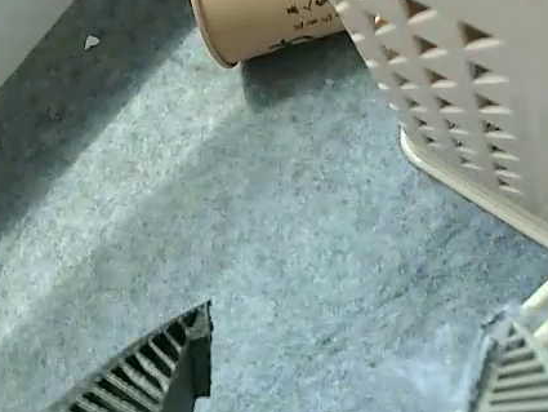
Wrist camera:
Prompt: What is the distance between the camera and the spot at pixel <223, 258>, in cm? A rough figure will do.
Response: 27

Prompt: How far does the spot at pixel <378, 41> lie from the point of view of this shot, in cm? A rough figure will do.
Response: 17

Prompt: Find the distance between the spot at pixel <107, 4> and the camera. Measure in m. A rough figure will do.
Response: 0.37

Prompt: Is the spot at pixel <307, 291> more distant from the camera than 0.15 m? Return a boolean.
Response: true

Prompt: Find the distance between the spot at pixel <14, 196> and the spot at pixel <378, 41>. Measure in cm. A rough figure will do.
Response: 26

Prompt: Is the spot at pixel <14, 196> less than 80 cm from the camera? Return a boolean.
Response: true

